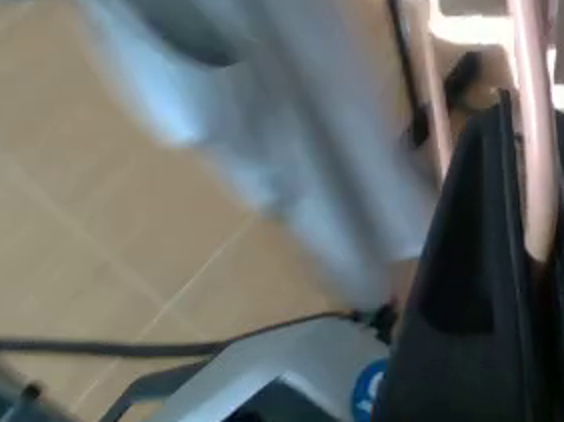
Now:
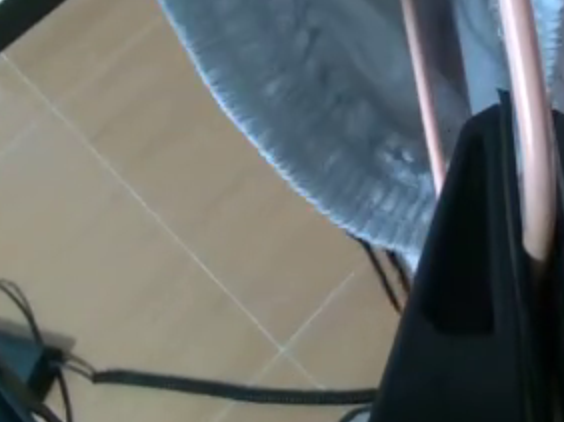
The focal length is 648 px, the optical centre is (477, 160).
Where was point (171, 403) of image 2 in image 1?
[54, 367]
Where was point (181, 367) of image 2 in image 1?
[64, 332]
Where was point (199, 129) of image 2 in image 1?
[79, 102]
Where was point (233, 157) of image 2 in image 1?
[115, 128]
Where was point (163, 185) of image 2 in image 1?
[42, 158]
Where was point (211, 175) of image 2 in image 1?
[92, 146]
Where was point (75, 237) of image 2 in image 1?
out of view
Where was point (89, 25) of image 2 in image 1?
out of view
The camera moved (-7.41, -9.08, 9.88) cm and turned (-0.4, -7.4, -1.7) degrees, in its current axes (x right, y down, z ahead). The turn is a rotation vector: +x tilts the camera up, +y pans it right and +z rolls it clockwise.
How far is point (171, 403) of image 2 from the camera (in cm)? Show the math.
Match in image 1: (54, 367)
Lens distortion: too large to triangulate
Depth ≈ 117.5 cm
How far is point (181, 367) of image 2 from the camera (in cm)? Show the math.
Match in image 1: (64, 332)
Lens distortion: too large to triangulate
Depth ≈ 120.2 cm
